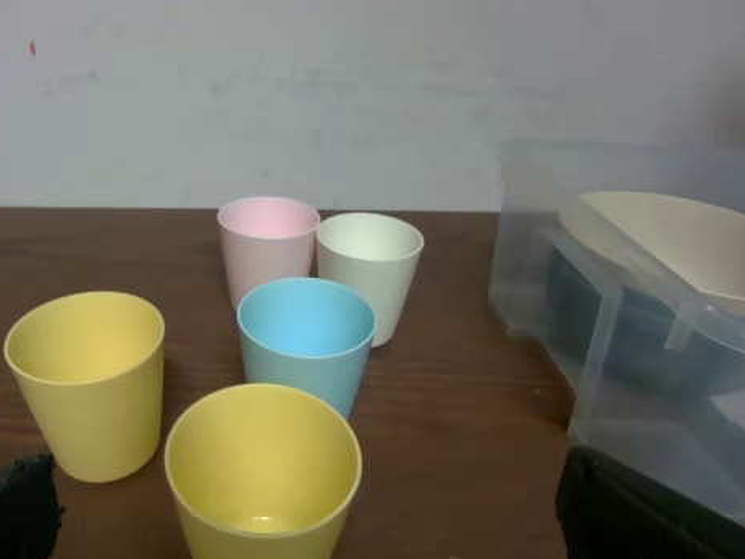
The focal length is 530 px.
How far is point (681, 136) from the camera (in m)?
0.58
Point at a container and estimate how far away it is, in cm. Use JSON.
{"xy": [687, 377], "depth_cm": 23.2}
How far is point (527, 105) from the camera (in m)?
0.55
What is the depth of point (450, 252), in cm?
54.1
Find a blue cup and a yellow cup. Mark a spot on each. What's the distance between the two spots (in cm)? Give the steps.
Blue cup: pixel (306, 320), depth: about 32.2 cm
Yellow cup: pixel (84, 354), depth: about 29.4 cm
Offset in the image plane: about 12.6 cm
Depth offset = 32.2 - 29.4 = 2.8 cm
Total distance = sqrt(offset in the image plane^2 + depth offset^2) = sqrt(12.6^2 + 2.8^2) = 12.9 cm
